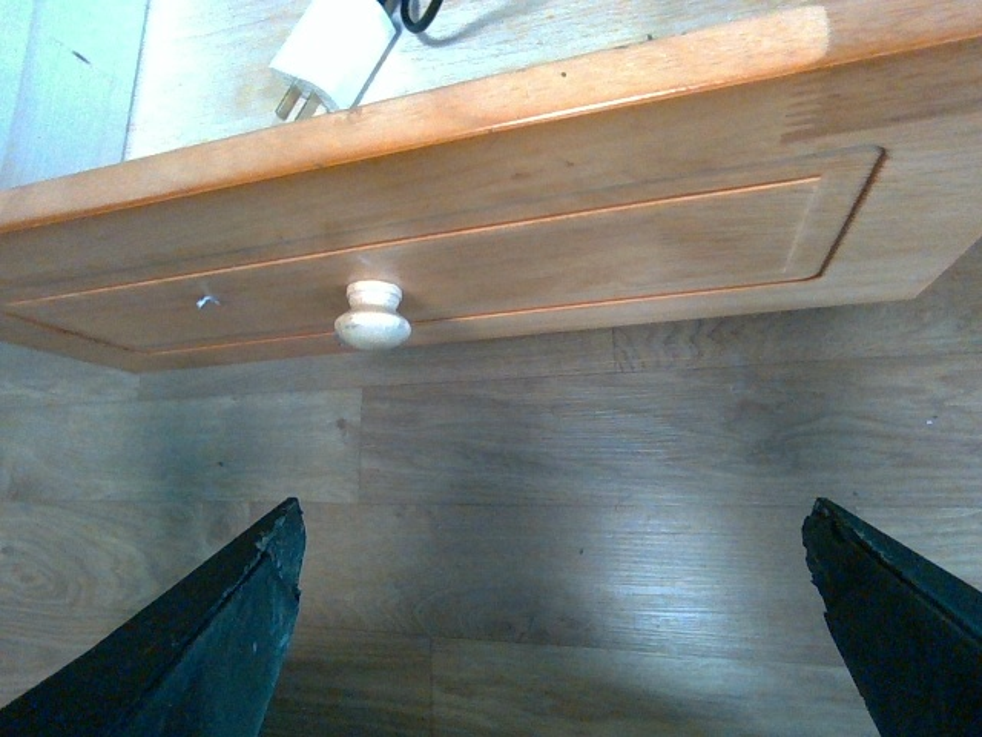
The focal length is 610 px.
Measuring in pixels up from the bottom edge of the photo, is the charger at (333, 57) at a lesser height than the round pale knob at (372, 313)?
No

If y increases upward from the bottom of the image, is the y of the round pale knob at (372, 313) minus the y of the charger at (333, 57) positive or negative?
Negative

